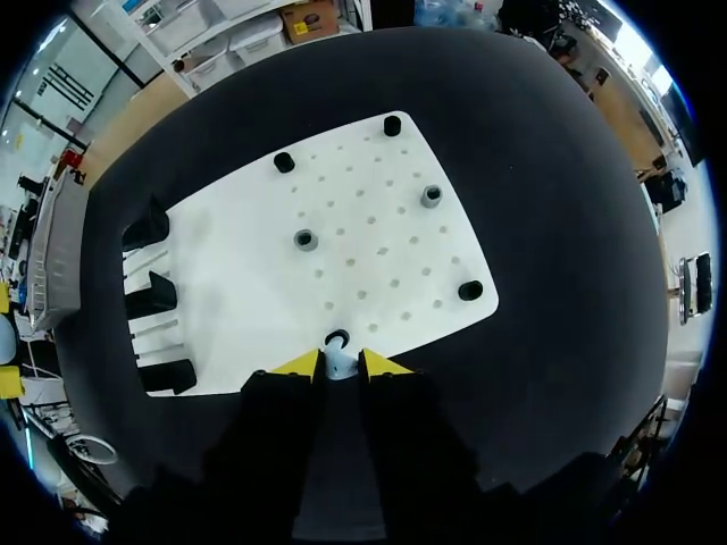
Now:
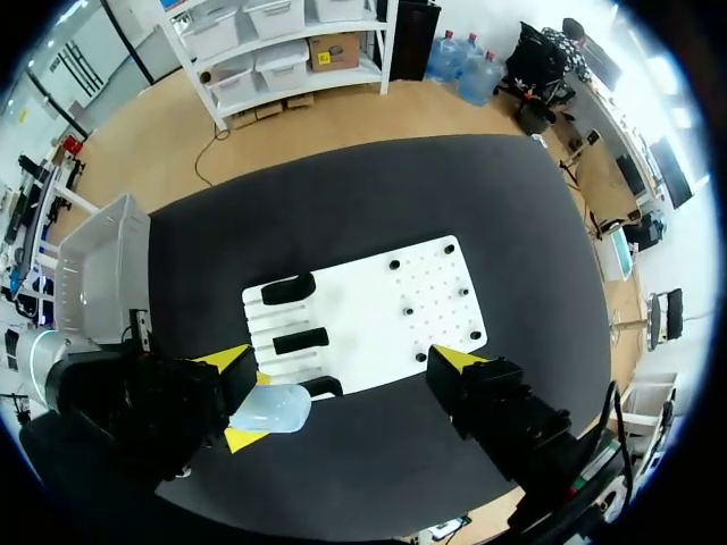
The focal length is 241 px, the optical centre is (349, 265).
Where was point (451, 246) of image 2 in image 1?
[394, 121]
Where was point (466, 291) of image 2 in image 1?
[433, 194]
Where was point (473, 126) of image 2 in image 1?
hidden
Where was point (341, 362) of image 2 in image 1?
[205, 336]
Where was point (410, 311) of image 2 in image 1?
[307, 240]
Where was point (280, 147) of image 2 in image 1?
hidden
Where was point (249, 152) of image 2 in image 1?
hidden
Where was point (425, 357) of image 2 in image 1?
[342, 338]
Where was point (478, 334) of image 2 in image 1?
[476, 288]
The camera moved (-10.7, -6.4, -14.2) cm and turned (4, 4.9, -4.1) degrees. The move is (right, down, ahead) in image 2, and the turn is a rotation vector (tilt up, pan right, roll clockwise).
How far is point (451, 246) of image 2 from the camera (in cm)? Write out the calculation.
In image 1: (394, 121)
Lens distortion: too large to triangulate
Depth by eye: about 29.3 cm
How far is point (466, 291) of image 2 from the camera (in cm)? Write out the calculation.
In image 1: (433, 194)
Lens distortion: too large to triangulate
Depth by eye: about 28.6 cm
